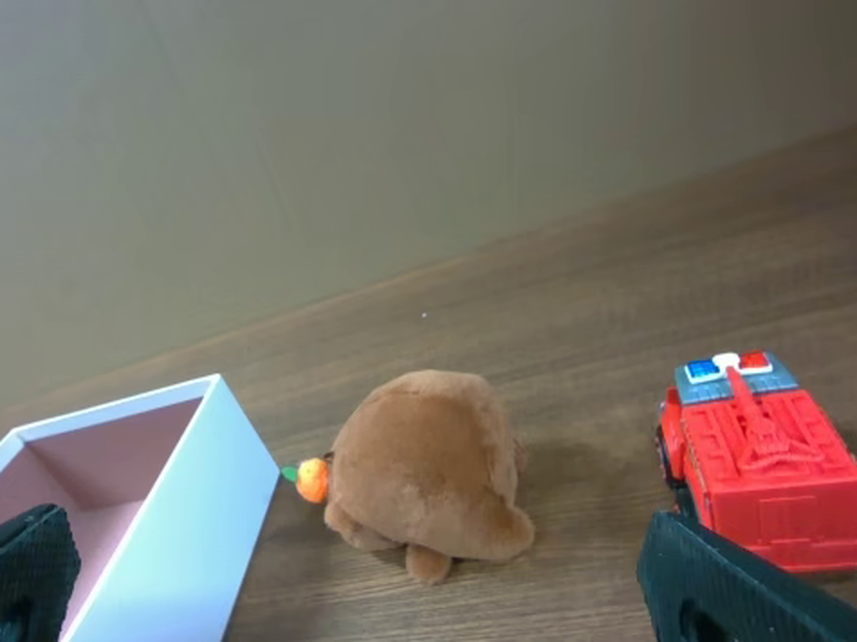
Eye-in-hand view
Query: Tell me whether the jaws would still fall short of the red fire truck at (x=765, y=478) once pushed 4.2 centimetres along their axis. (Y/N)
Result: Y
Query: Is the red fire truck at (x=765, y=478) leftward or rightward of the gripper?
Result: right
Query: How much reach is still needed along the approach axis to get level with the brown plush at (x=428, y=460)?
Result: 14.7 centimetres
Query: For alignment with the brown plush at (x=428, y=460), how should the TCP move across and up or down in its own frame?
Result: 3.2 centimetres to the right / 9.8 centimetres down
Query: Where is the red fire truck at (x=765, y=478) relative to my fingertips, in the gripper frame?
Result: 14.0 centimetres to the right / 6.0 centimetres down / 8.8 centimetres forward
